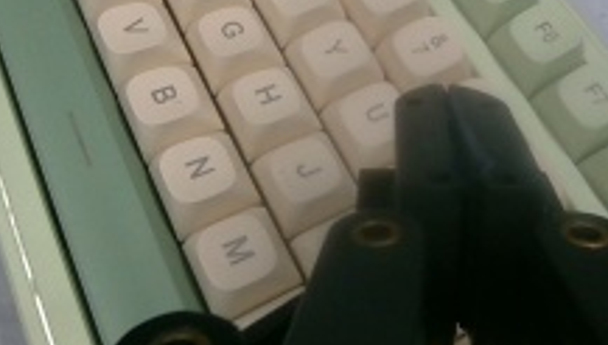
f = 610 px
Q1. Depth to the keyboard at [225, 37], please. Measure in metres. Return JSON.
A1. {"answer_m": 0.138}

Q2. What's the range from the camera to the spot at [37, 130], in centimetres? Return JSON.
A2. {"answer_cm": 13.0}

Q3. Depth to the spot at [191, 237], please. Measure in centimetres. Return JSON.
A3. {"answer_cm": 12.1}

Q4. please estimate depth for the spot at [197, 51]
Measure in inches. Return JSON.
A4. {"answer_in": 5.5}

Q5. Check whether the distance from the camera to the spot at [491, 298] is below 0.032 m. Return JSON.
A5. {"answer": false}

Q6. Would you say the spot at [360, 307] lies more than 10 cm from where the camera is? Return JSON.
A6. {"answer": false}

